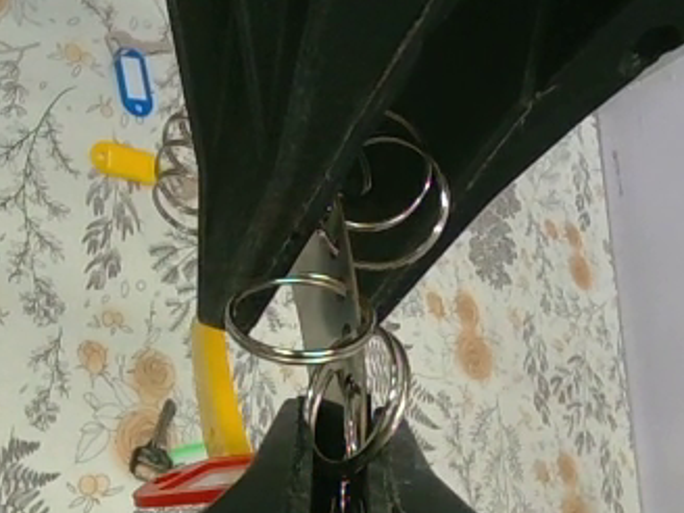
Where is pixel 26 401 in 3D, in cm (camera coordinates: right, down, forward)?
(-16.7, 7.7, 42.6)

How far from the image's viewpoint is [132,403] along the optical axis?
466 mm

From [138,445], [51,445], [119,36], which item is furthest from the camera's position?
[119,36]

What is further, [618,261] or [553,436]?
[618,261]

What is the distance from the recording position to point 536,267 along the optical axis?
790 millimetres

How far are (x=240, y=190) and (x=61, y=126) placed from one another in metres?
0.403

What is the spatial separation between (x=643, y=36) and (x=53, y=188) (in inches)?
16.61

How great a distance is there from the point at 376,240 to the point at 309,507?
65 mm

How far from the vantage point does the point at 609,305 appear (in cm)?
86.1

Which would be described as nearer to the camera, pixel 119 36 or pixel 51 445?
pixel 51 445

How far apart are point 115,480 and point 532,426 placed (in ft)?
1.280

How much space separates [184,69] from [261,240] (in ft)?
0.126

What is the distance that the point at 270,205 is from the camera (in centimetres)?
12.8

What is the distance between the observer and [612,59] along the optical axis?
0.403 feet

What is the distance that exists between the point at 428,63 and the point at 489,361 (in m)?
0.573

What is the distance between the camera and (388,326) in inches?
24.69

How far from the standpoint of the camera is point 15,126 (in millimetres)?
483

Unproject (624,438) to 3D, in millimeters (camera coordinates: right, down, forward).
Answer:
(279, 180, 791)

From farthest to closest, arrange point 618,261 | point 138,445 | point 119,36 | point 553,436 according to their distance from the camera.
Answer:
point 618,261
point 553,436
point 119,36
point 138,445

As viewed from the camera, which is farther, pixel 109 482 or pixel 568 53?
pixel 109 482

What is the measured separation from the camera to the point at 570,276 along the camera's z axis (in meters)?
0.826

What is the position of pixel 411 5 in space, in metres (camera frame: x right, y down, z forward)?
(0.009, -0.032, 0.108)

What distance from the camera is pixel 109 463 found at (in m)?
0.444
